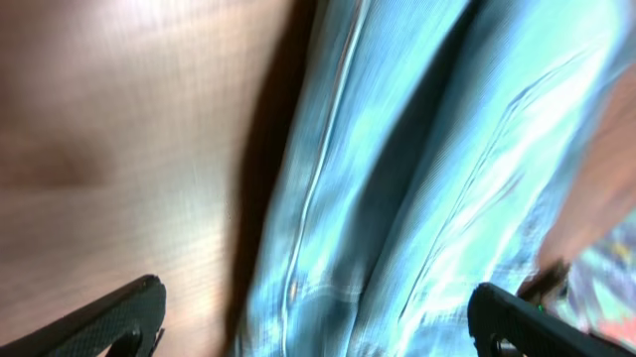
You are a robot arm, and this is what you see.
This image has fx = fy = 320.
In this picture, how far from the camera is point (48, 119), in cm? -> about 9.1 cm
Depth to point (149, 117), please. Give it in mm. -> about 106 mm
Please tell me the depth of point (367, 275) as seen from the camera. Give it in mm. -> about 168 mm
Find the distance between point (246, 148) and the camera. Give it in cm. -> about 13.0 cm
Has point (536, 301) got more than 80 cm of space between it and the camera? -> no
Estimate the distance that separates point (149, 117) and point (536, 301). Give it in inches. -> about 25.1 in
